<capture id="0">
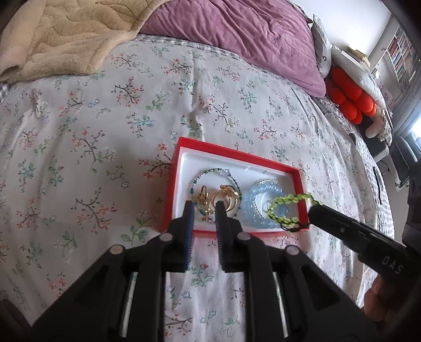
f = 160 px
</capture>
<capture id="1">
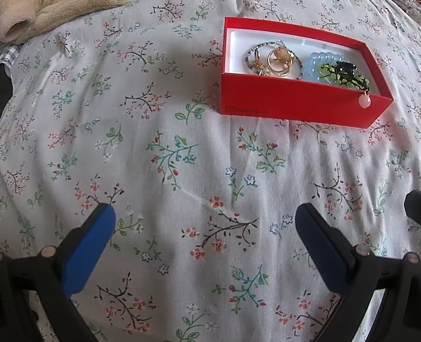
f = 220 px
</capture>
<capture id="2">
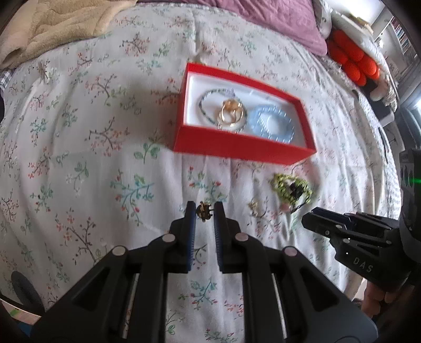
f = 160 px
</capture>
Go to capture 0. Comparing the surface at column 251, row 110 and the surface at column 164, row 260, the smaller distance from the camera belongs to the surface at column 164, row 260.
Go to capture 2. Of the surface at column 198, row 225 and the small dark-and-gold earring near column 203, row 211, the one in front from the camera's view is the small dark-and-gold earring near column 203, row 211.
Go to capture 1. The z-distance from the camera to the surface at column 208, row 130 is 0.198 m.
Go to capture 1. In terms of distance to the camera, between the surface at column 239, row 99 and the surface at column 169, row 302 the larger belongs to the surface at column 239, row 99.
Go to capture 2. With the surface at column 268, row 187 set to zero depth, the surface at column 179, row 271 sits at -0.137 m.
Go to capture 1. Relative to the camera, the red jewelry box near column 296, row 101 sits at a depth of 0.178 m.
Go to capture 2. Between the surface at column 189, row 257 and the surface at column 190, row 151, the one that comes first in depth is the surface at column 189, row 257.
